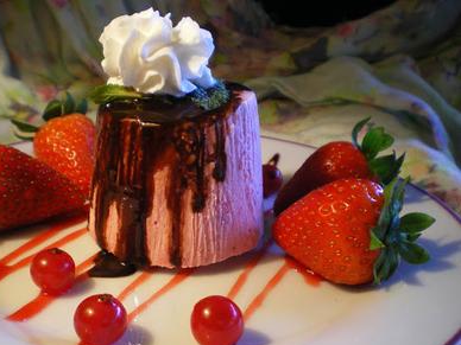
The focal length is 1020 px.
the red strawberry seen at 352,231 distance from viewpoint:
31.5 cm
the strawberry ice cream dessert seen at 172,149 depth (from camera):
32.4 cm
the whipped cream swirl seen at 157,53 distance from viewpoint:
32.5 cm
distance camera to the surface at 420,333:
29.5 cm
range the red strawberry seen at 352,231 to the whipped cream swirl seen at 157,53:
8.3 cm
